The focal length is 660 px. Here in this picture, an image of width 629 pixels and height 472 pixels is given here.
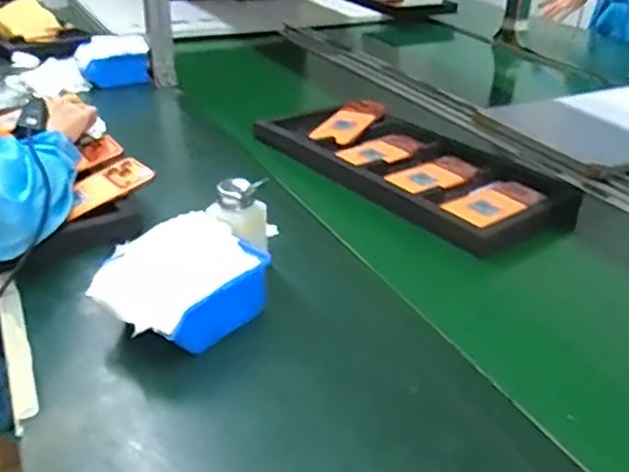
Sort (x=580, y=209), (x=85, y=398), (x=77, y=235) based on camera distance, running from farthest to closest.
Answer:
1. (x=580, y=209)
2. (x=77, y=235)
3. (x=85, y=398)

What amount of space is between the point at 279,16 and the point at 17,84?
109.9 cm

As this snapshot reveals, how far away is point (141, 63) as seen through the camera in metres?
1.330

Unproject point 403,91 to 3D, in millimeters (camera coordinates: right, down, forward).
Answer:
(187, -306, 1403)

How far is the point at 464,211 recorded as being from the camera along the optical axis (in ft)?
2.883

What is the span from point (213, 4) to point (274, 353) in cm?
175.1

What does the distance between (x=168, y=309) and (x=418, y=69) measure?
211.2 centimetres

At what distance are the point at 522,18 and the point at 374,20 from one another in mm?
485

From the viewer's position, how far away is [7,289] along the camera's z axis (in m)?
0.723

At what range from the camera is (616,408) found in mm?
582

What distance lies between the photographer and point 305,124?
1124 millimetres

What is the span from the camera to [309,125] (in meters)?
1.120

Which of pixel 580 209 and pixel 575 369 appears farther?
pixel 580 209

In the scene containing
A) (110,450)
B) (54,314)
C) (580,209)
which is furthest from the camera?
(580,209)

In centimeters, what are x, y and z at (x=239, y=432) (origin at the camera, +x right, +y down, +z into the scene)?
(-6.3, 16.5, 55.8)

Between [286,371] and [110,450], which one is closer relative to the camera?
[110,450]

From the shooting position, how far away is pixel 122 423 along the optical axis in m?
0.555

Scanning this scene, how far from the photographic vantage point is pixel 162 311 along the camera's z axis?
1.976 feet

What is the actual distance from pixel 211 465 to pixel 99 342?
0.641ft

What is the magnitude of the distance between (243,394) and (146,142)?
0.894m

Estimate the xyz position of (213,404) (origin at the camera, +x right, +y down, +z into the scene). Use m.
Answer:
(-0.089, 0.149, 0.585)

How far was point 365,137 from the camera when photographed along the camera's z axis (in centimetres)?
110.0

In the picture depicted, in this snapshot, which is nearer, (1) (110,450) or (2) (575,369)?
(1) (110,450)
